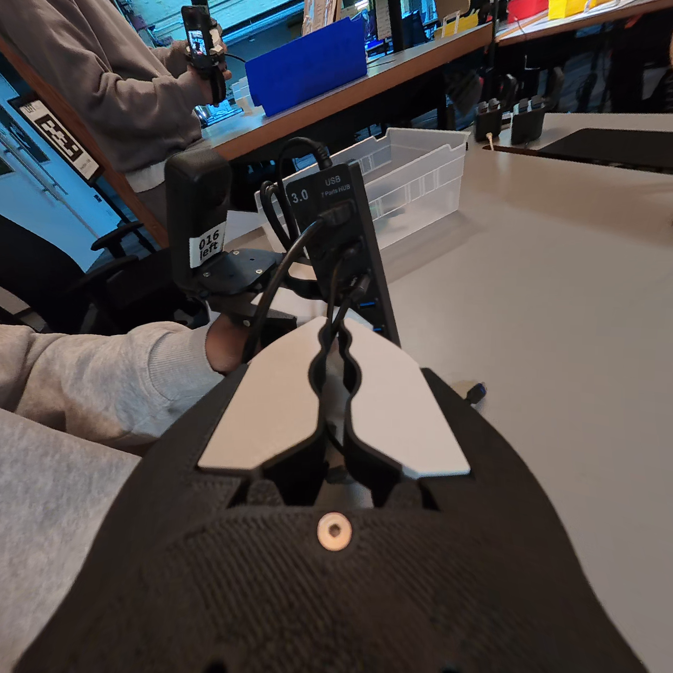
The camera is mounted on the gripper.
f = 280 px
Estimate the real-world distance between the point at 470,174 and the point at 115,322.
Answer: Approx. 1156 mm.
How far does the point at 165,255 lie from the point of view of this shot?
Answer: Approx. 1267 mm.
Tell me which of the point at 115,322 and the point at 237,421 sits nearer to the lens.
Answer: The point at 237,421.
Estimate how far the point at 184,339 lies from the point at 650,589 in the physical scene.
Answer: Approx. 364 mm.
